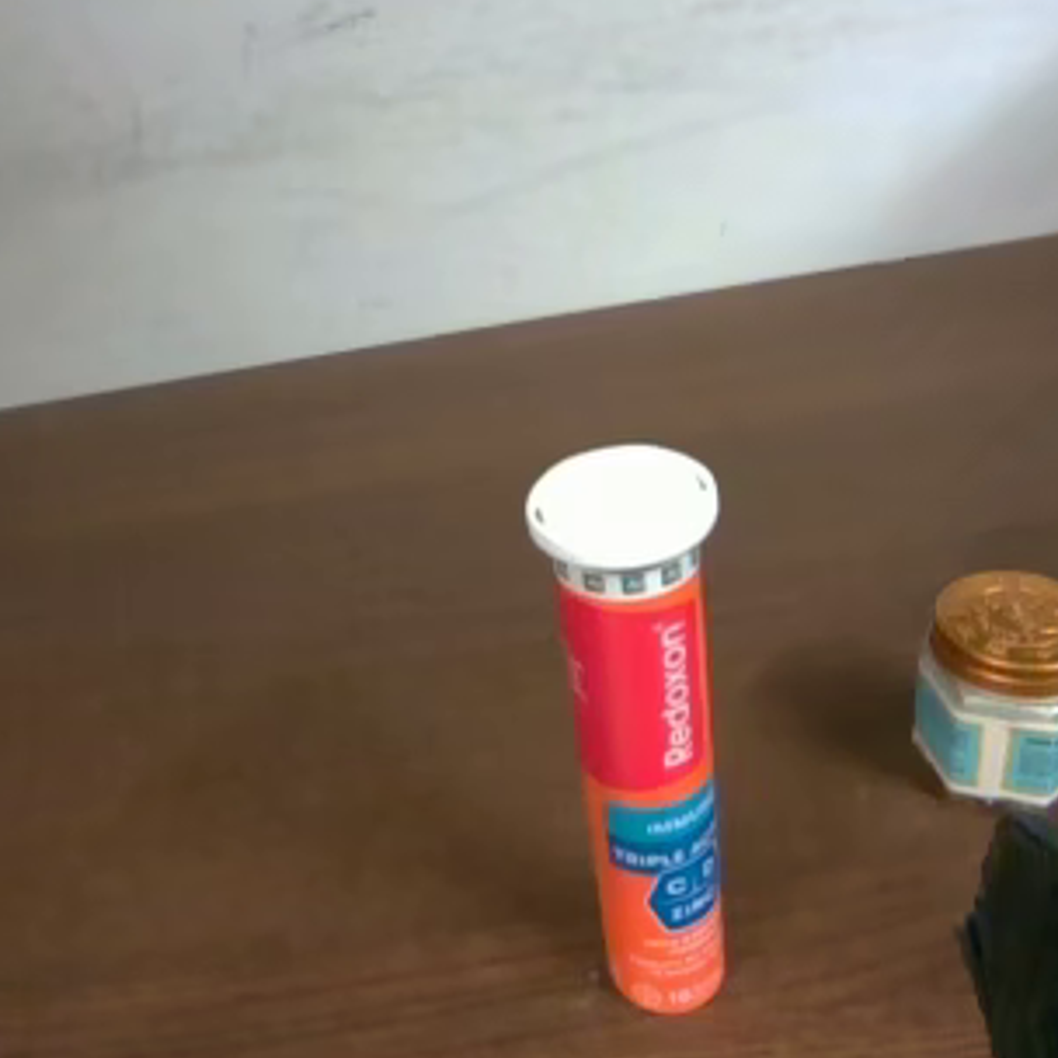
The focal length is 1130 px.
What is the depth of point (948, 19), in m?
0.557
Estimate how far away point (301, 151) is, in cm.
58.8
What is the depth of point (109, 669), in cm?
41.8
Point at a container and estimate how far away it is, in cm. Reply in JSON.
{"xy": [624, 502], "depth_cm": 20.0}
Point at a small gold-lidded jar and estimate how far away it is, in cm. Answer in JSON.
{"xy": [1011, 676], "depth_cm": 27.2}
